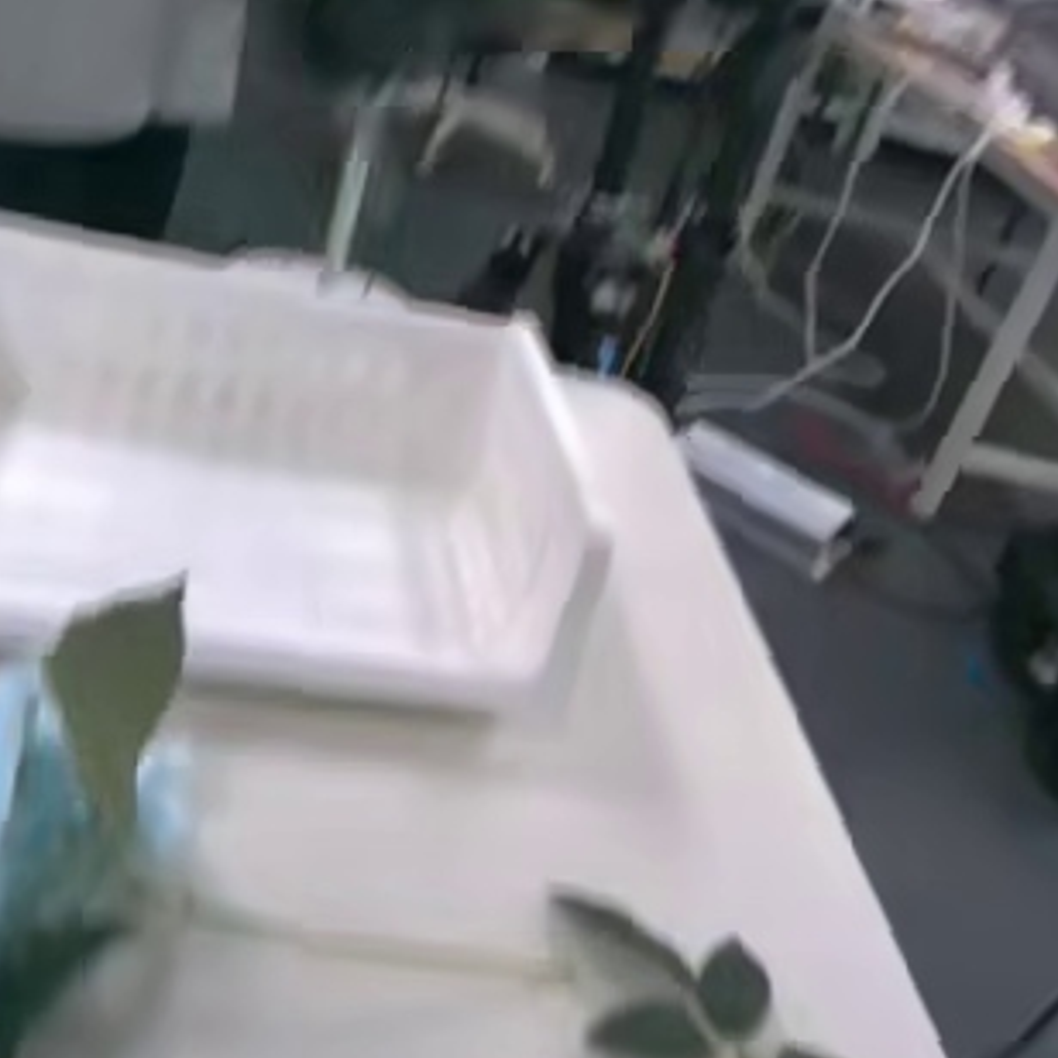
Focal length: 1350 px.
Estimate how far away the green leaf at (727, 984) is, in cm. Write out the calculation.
Physical size ~ 3.5 cm
Edge pixels: (704, 961), (764, 1022)
Size in the image = sqrt((764 - 704)**2 + (1022 - 961)**2) = 86 px
Distance = focal length * physical size / size in the image = 1350 * 3.5 / 86 = 54.9 cm
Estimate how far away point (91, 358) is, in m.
0.830
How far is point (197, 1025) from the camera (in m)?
0.503
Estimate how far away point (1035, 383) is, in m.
3.230
